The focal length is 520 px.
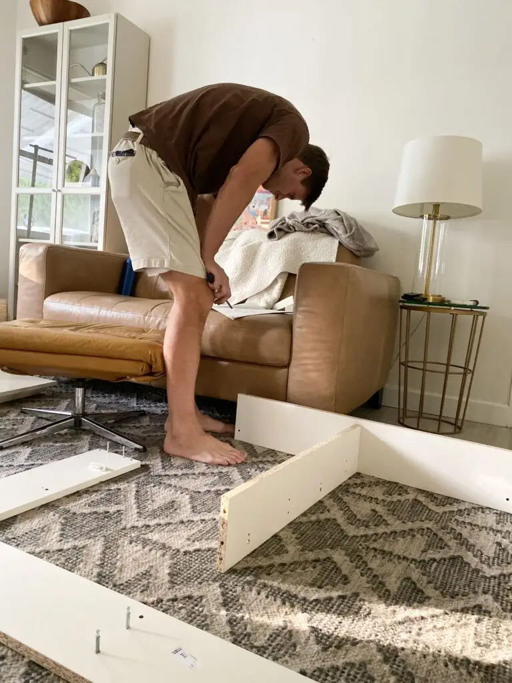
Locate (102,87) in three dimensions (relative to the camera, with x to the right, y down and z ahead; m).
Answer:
(-0.87, -1.44, 2.96)

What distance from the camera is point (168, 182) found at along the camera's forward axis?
4.44 feet

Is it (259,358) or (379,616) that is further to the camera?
(259,358)

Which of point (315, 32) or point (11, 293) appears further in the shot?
point (11, 293)

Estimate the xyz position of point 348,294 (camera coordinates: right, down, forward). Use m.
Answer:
(0.27, -0.14, 1.54)

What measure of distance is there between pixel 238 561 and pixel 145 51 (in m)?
3.01

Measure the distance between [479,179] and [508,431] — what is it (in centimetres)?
99

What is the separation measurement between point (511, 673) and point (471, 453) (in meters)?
0.63

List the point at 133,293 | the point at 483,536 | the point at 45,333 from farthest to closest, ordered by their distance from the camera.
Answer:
the point at 133,293, the point at 45,333, the point at 483,536

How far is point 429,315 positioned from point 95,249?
195 cm

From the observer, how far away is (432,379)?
2295 millimetres

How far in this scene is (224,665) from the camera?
63 centimetres

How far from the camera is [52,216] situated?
122 inches

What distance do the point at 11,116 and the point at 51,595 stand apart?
357 cm

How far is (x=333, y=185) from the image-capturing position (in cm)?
248

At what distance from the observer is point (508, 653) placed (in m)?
0.72

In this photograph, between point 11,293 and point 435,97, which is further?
point 11,293

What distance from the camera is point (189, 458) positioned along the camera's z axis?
140 cm

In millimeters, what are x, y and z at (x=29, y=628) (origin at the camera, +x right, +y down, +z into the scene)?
(-292, 370, 671)

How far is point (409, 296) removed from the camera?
6.54 ft

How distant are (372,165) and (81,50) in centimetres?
188

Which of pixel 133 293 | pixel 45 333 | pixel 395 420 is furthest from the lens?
pixel 133 293

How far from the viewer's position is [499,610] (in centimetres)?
82
